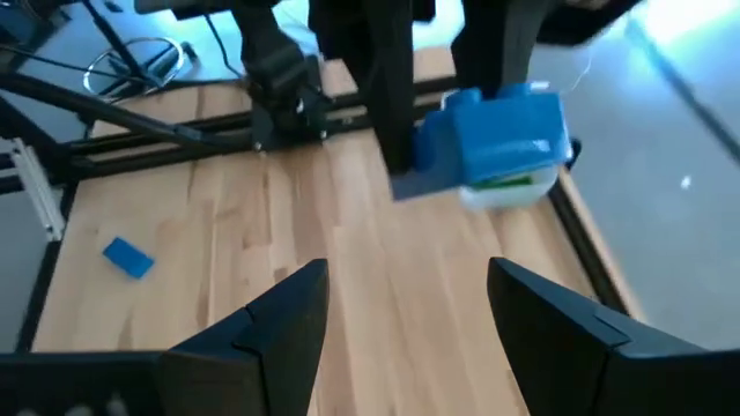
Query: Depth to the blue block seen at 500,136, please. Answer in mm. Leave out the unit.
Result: 105
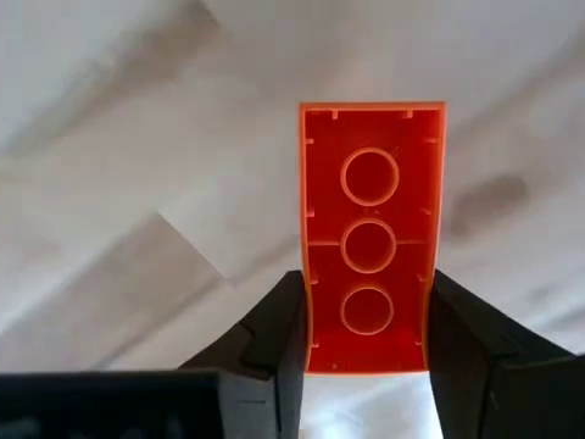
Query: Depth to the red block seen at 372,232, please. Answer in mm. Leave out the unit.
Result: 87
